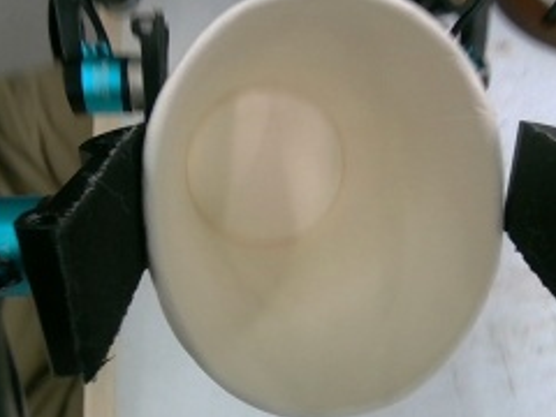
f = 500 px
Point (x=411, y=205) is how far from the camera, in millimetres?
=> approximately 123 millimetres
Can you tell me whether point (x=413, y=276) or point (x=105, y=246) is closer to the camera?
=> point (x=105, y=246)
Relative to the camera, is point (x=304, y=239) nearer than point (x=469, y=311)? (Y/N)
=> N
Next: depth of point (x=341, y=123) minus depth of point (x=445, y=339). Answer in millimetres.
=> approximately 30 millimetres
